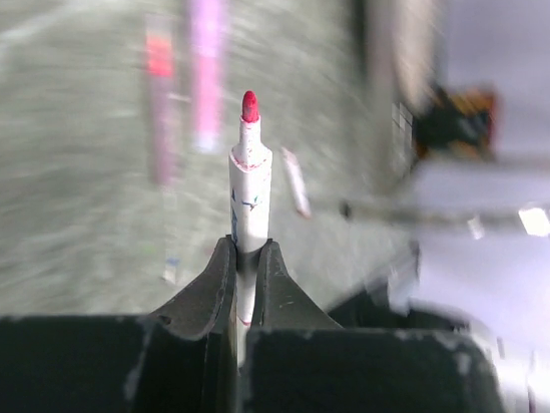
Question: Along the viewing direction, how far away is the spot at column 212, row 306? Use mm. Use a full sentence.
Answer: The spot at column 212, row 306 sits 84 mm from the camera.

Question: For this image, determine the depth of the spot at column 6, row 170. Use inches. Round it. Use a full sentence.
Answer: Along the camera's viewing axis, the spot at column 6, row 170 is 8 in out.

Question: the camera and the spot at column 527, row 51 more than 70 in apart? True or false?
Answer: false

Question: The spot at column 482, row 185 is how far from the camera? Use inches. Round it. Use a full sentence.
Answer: The depth of the spot at column 482, row 185 is 30 in.

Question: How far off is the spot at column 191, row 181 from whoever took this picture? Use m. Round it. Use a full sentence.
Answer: Along the camera's viewing axis, the spot at column 191, row 181 is 0.31 m out.

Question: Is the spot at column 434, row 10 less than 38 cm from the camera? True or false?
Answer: false

